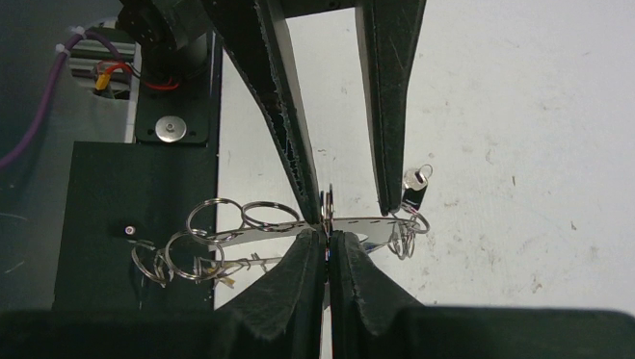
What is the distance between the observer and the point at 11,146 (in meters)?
0.398

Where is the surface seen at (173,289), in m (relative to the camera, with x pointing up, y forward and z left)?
(-0.100, 0.383, 0.130)

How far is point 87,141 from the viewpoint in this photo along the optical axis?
0.413 m

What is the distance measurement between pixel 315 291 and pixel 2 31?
489 millimetres

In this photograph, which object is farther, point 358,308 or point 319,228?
point 319,228

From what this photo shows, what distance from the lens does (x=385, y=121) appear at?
11.7 centimetres

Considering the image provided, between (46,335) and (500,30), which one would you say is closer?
(46,335)

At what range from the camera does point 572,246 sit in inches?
19.18

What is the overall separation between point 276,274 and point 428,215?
387 mm

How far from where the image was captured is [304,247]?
0.398ft

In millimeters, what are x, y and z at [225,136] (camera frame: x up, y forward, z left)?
(45, 443, 95)

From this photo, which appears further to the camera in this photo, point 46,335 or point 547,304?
point 547,304

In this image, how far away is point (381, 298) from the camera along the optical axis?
0.083 m

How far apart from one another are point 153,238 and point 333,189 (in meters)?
0.184

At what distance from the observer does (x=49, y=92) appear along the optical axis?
419 millimetres

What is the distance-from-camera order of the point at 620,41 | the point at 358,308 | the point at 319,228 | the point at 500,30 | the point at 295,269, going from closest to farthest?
the point at 358,308
the point at 295,269
the point at 319,228
the point at 500,30
the point at 620,41

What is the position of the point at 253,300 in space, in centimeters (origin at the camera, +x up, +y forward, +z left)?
(-2.4, 8.3, 1.2)

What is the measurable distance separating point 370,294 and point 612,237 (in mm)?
554

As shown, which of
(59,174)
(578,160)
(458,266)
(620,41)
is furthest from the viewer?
(620,41)

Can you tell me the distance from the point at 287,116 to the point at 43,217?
36.0cm

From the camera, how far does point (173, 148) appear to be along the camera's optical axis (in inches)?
16.70

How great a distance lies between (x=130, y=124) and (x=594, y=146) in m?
0.571

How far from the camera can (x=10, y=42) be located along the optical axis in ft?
1.411
